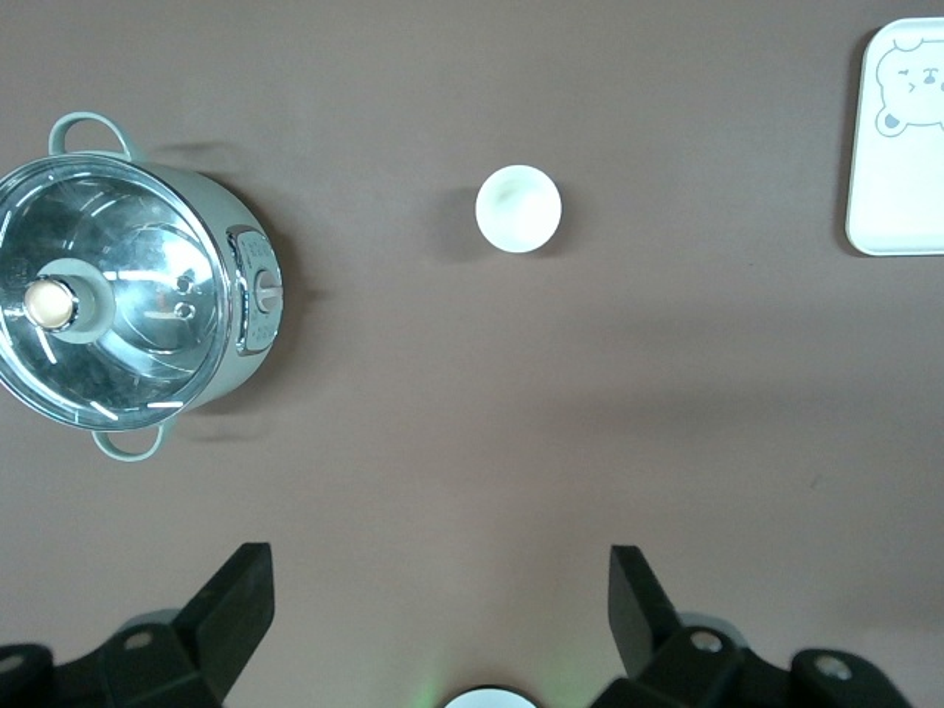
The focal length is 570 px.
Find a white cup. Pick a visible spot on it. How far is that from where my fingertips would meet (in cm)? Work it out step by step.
Where the fingertips would meet: at (440, 576), depth ≈ 16.4 cm
White cup: at (519, 199), depth ≈ 53.1 cm
Forward = object depth - fingertip depth = 53.1 - 16.4 = 36.7 cm
Right of the fingertips ≈ 5.0 cm
Down from the fingertips ≈ -21.1 cm
Distance = √(forward² + right² + down²) = √(36.7² + 5.0² + (-21.1)²) = 42.6 cm
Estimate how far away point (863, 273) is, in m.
0.593
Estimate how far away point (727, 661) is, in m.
0.101
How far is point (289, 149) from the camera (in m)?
0.594
